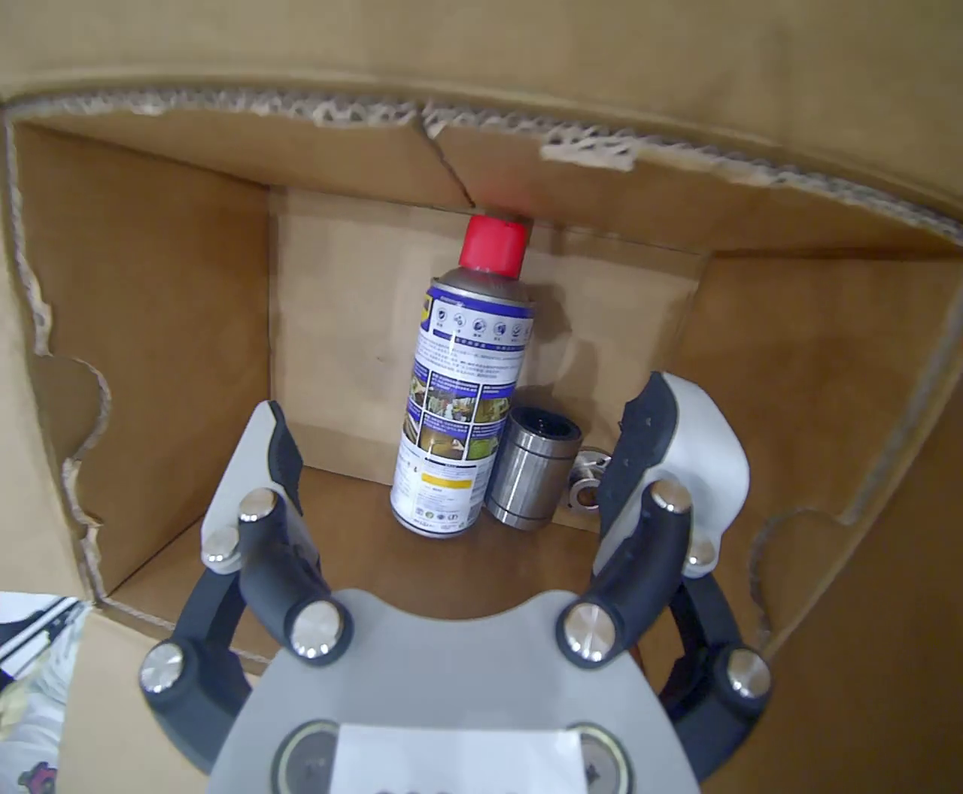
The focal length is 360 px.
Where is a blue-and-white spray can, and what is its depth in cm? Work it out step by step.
Location: (463, 407)
Edges: (433, 537), (497, 219)
Size in the image = √((497 − 433)² + (537 − 219)²) = 324 px
Real size ≈ 19.3 cm
Distance from the camera = focal length × real size / size in the image = 360 × 19.3 / 324 = 21.4 cm
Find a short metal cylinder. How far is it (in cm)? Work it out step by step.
Location: (531, 474)
Edges: (512, 526), (551, 412)
Size in the image = √((551 − 512)² + (526 − 412)²) = 120 px
Real size ≈ 8.0 cm
Distance from the camera = focal length × real size / size in the image = 360 × 8.0 / 120 = 24.0 cm
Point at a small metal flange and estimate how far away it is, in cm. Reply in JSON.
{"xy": [587, 482], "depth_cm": 25.2}
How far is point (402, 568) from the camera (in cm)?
22.8
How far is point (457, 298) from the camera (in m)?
0.183
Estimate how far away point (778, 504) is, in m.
0.135
